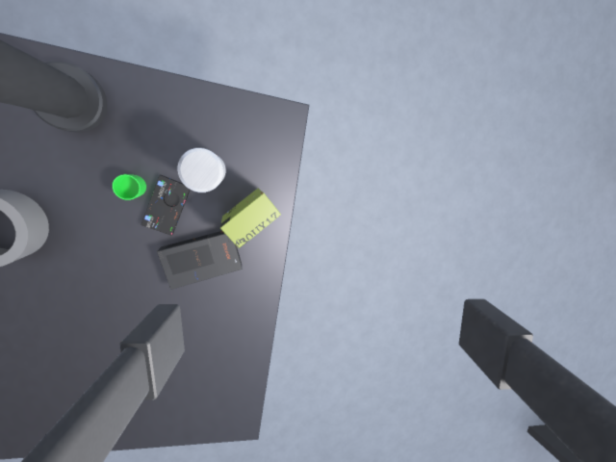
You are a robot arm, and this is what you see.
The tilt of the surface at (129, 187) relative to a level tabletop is 0°.
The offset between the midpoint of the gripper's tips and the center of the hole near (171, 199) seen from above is 12.9 centimetres.
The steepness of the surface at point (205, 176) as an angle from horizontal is 0°.
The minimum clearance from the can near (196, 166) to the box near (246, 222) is 4.6 centimetres.
